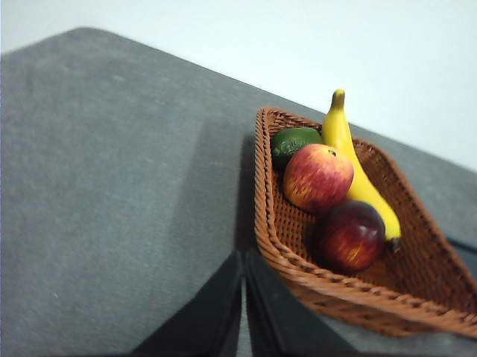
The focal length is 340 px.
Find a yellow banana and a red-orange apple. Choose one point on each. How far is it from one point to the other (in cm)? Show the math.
Yellow banana: pixel (335, 129), depth ≈ 42.5 cm
Red-orange apple: pixel (318, 171), depth ≈ 33.7 cm
Difference across the image ≈ 6.8 cm
Depth difference = 42.5 - 33.7 = 8.8 cm
Distance = sqrt(difference across the image^2 + depth difference^2) = sqrt(6.8^2 + 8.8^2) = 11.1 cm
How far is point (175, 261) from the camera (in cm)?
26.5
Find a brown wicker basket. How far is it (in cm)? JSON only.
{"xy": [419, 289], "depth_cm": 30.6}
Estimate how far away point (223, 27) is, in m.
0.66
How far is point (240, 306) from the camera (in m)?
0.11
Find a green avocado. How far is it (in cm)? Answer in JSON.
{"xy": [291, 139], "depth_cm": 40.0}
